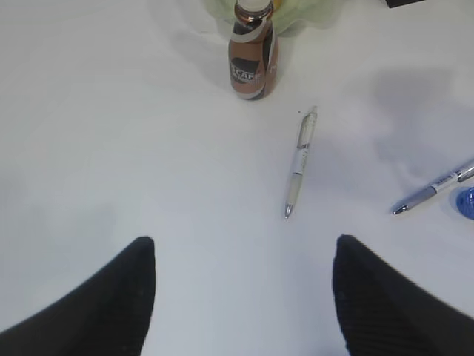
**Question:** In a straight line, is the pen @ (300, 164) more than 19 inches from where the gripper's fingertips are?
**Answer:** nope

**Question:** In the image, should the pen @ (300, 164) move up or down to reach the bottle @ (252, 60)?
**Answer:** up

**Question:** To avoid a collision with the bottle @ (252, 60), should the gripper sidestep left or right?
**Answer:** left

